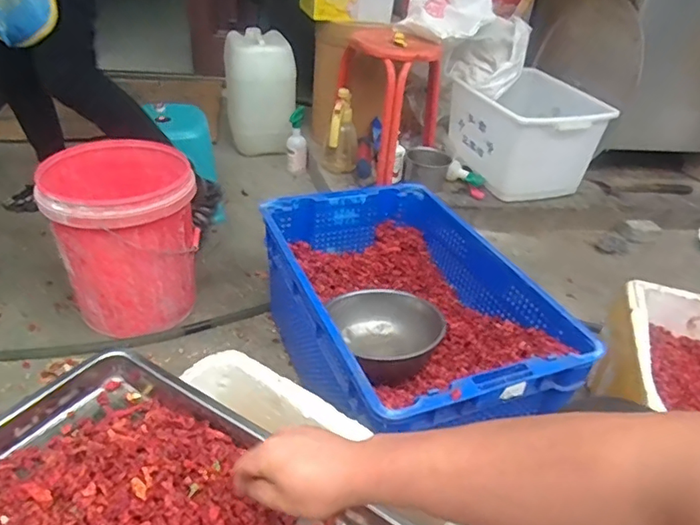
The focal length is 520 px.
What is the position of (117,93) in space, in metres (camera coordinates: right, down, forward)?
(-0.582, -0.423, 1.313)

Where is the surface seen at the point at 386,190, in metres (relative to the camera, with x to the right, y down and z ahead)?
(0.092, -0.182, 1.317)

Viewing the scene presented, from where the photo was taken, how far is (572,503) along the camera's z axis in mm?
324

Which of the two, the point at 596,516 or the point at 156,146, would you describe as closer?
the point at 596,516

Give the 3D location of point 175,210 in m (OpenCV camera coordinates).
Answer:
(-0.372, -0.112, 1.114)

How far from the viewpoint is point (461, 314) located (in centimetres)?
119.1

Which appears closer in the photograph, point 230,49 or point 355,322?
point 355,322

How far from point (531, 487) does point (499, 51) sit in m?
1.883

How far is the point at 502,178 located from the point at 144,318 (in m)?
1.373

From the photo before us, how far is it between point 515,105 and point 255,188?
3.555 feet

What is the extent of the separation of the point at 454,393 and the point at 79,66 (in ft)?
3.817

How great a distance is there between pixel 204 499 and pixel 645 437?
1.392 feet

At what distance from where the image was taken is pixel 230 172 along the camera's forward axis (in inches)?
76.58

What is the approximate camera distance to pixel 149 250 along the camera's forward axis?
1115mm

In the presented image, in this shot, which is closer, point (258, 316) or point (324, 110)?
point (258, 316)

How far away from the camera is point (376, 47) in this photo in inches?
63.29

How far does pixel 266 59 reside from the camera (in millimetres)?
1850

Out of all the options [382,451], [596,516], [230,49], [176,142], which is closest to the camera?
[596,516]

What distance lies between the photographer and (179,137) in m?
1.553

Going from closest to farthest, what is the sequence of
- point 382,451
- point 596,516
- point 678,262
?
point 596,516, point 382,451, point 678,262

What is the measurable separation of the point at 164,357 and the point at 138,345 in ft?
0.218

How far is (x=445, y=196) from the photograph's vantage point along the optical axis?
183.7cm

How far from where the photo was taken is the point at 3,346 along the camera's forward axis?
118.8cm
